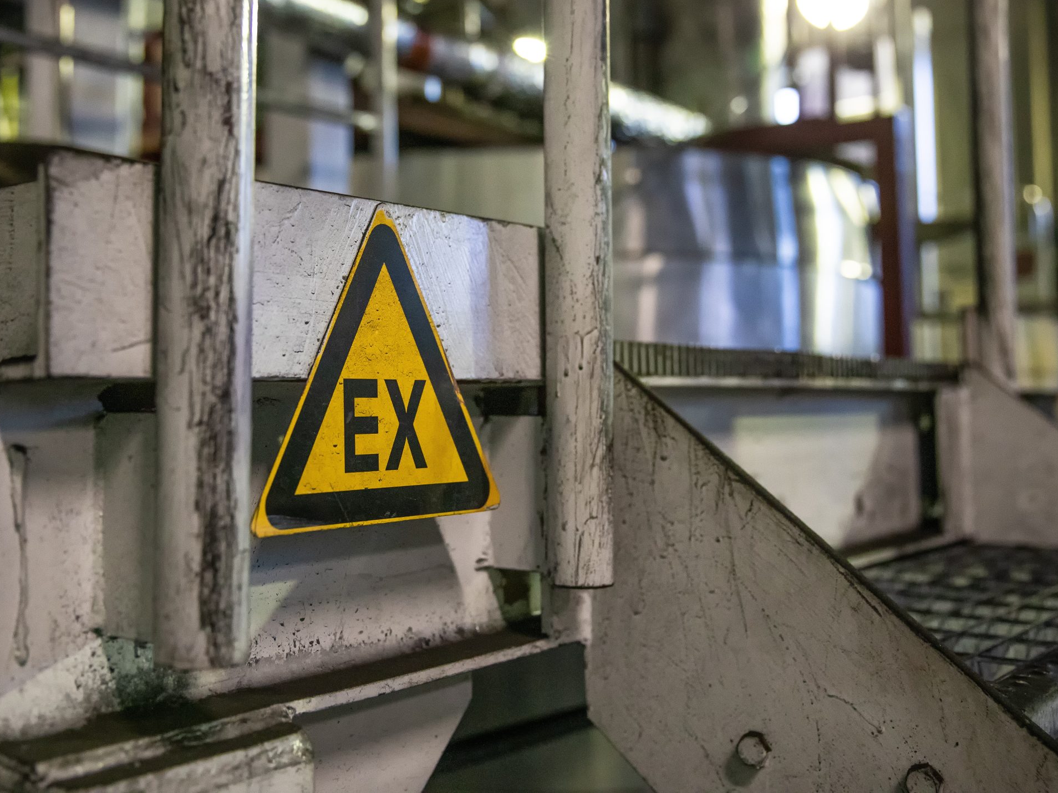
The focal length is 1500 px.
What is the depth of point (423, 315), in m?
1.001
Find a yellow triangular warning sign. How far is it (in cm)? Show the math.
Position in the image: (378, 412)
Edges: (361, 522), (390, 219)
Apparent size = √((390 − 361)² + (522 − 219)²) = 304 px
True size ≈ 19.9 cm
Distance = focal length × true size / apparent size = 1500 × 19.9 / 304 = 98.2 cm
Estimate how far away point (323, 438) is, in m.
0.951
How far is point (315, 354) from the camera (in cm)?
94.6
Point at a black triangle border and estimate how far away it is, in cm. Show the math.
Position in the image: (320, 398)
Edges: (360, 522), (393, 230)
Apparent size = √((393 − 360)² + (522 − 230)²) = 294 px
True size ≈ 19.1 cm
Distance = focal length × true size / apparent size = 1500 × 19.1 / 294 = 97.4 cm
